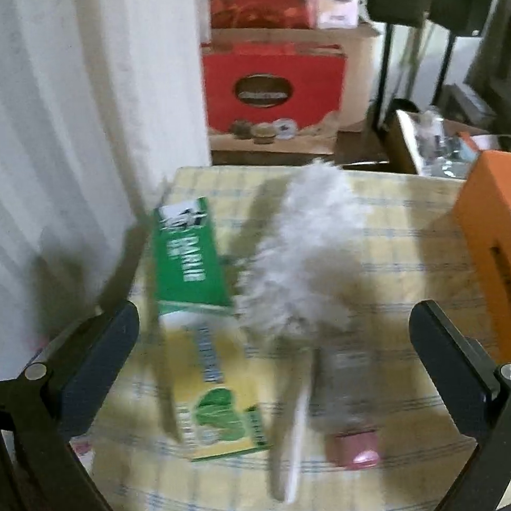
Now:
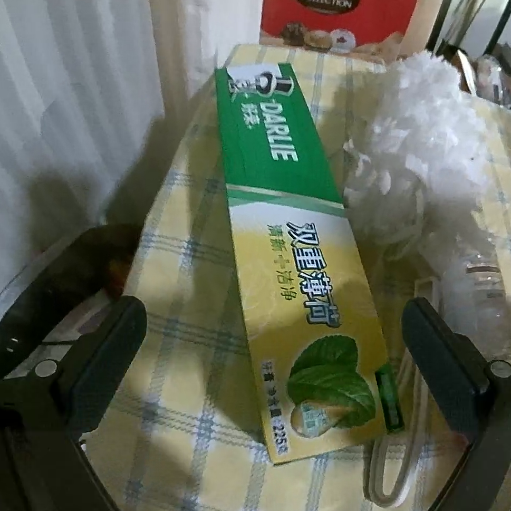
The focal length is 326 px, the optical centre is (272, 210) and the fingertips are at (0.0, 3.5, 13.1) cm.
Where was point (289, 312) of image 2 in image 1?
[193, 375]
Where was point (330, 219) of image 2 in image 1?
[220, 319]
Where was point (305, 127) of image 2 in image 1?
[211, 253]
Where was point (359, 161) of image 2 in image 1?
[243, 275]
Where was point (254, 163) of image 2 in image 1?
[174, 285]
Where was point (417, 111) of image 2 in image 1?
[287, 229]
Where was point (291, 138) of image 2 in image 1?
[200, 263]
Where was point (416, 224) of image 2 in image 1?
[281, 315]
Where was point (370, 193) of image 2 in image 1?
[250, 298]
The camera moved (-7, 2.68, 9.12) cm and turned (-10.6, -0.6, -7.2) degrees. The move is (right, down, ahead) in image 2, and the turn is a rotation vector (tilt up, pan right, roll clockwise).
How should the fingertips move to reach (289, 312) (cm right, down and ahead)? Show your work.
Same point in image 1: (193, 375)
Lens distortion: too large to triangulate
Depth ≈ 12.5 cm
Right of the camera ≈ 0.7 cm
Down from the camera ≈ 4.1 cm
From the fingertips = (right, down, depth) − fingertips = (0.7, 4.1, 12.5) − (0.0, 3.5, 13.1) = (0.7, 0.6, -0.6) cm
Between the fingers? yes
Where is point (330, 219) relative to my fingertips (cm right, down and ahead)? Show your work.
Same point in image 1: (220, 319)
Lens distortion: small
Without the rotation = (220, 319) rotated by (10.6, 0.6, 7.2) degrees = (217, 248)
Disparity in x = 217 − 330 = -113 px
Pixels from centre = 217 − 272 = -55 px
Depth = (focal length × move right − pixels from centre × move ahead) / disparity = (326 × (-7) − (-55) × 9.12) / (-113) = (-2282 − (-501.6)) / (-113) = -1780.4 / (-113) = 15.8 cm
Right of the camera = (x − centre x) × depth / focal length = (330 − 272) × 15.8 / 326 = 2.8 cm
Down from the camera = (y − centre y) × depth / focal length = (219 − 210) × 15.8 / 326 = 0.4 cm
From the fingertips = (right, down, depth) − fingertips = (2.8, 0.4, 15.8) − (0.0, 3.5, 13.1) = (2.8, -3.1, 2.7) cm
Between the fingers? no
